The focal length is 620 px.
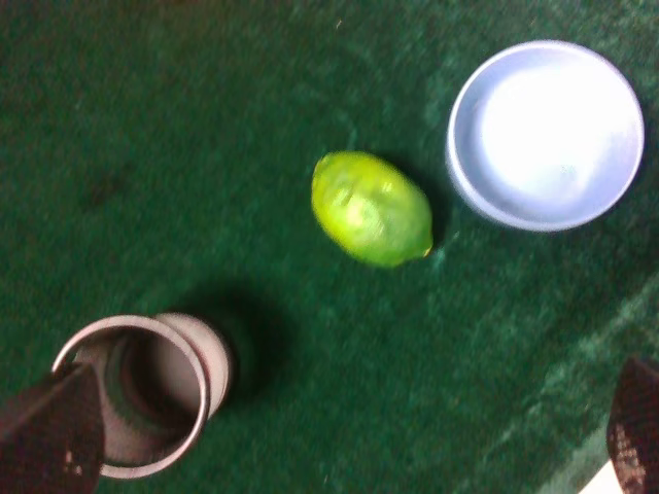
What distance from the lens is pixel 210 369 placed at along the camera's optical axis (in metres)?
0.357

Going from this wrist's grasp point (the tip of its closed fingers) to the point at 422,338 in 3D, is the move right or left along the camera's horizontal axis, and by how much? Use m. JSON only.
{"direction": "right", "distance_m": 0.057}

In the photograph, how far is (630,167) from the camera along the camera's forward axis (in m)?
0.374

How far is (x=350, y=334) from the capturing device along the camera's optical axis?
43.3cm

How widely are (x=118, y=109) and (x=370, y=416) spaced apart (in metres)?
0.276

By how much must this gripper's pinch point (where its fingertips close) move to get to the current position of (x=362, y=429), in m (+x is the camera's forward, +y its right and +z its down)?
(0.308, 0.015, 0.093)

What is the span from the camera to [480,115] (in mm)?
421

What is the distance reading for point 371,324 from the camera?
432 mm

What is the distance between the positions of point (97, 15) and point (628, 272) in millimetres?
406

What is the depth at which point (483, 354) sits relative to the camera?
428 millimetres

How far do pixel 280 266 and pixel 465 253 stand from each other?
0.128 metres

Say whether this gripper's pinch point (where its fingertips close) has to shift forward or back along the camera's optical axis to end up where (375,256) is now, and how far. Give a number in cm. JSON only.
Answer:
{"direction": "forward", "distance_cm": 25.8}

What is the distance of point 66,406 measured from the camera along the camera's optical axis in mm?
108

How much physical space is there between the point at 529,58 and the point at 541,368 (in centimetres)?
20.4

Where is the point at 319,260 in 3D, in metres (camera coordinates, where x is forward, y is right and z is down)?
(0.434, -0.011, 0.007)

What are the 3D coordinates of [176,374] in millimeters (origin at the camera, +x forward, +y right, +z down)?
(428, -108, 84)

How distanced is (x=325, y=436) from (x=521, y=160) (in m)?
0.231

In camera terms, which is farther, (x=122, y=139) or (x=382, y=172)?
(x=122, y=139)

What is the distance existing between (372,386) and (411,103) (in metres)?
0.197

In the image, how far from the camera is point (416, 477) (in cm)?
42.9

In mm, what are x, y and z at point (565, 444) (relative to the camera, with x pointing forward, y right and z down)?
(425, 155, 130)

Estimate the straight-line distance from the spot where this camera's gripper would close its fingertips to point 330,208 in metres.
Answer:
0.260

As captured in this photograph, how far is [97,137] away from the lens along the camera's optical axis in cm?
44.0

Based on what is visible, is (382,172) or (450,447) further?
(450,447)
